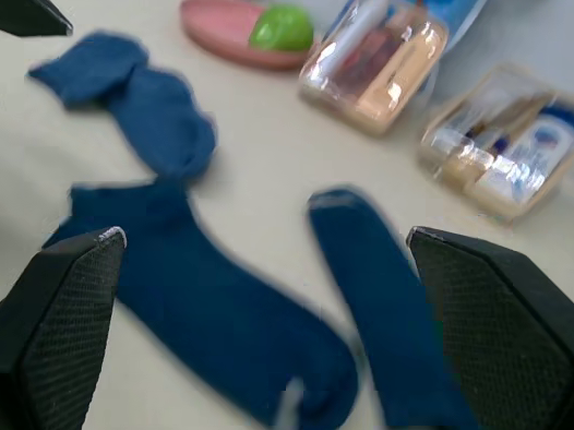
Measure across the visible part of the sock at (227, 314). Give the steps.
Physical size: about 20.0 cm
Edges: (83, 189), (345, 417)
Size in the image = sqrt((345 - 83)^2 + (417 - 189)^2) = 347 px
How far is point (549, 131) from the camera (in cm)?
40.8
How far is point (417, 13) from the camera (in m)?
0.472
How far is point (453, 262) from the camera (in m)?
0.084
